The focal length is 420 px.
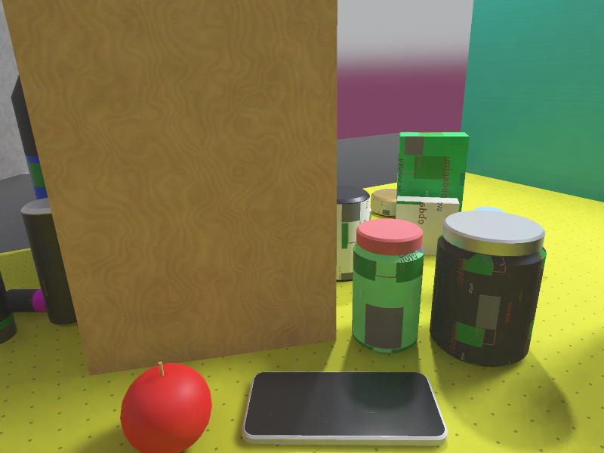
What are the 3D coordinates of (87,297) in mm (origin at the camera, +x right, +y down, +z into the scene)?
(-182, 60, 357)

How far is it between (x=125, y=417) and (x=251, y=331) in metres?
0.141

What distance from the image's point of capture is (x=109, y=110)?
314 mm

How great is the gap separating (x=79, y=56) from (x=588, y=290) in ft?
1.890

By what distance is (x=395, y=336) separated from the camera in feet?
1.268

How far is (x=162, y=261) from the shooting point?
360mm

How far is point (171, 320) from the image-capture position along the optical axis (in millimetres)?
380

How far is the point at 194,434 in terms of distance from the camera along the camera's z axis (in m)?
0.285

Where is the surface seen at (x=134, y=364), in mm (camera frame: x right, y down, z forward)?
(-154, 126, 386)

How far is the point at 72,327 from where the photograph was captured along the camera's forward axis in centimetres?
45.7

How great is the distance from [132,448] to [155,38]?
296mm

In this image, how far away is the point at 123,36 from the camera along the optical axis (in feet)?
0.986

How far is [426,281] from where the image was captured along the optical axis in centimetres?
53.6

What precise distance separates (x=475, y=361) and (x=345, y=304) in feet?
0.514

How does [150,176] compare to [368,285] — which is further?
[368,285]

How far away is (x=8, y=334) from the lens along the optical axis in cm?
43.7

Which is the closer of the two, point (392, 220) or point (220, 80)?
point (220, 80)

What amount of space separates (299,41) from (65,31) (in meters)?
0.165

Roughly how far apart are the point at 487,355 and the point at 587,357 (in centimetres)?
10.2

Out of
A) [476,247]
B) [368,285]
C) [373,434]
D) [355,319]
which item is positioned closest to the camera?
[373,434]

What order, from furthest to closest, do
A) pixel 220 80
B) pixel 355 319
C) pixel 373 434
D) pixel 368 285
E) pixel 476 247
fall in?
pixel 355 319 > pixel 368 285 > pixel 476 247 > pixel 220 80 > pixel 373 434

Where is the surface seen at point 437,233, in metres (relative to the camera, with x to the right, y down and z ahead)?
(0.192, 0.010, 0.599)
